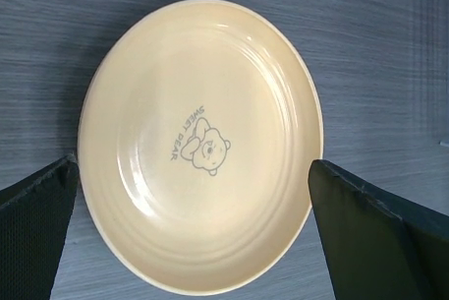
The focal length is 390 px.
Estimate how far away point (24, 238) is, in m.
0.103
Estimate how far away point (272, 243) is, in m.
0.293
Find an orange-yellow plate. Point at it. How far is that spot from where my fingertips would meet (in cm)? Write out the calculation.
Where the fingertips would meet: pixel (196, 164), depth: about 14.9 cm
Orange-yellow plate: pixel (199, 145), depth: about 28.0 cm
Ahead = object depth - fingertip depth = 28.0 - 14.9 = 13.1 cm
Right of the fingertips: about -0.1 cm
Down from the fingertips: about 0.2 cm
Distance = sqrt(ahead^2 + right^2 + down^2) = sqrt(13.1^2 + (-0.1)^2 + 0.2^2) = 13.1 cm
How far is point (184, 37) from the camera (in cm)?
26.7
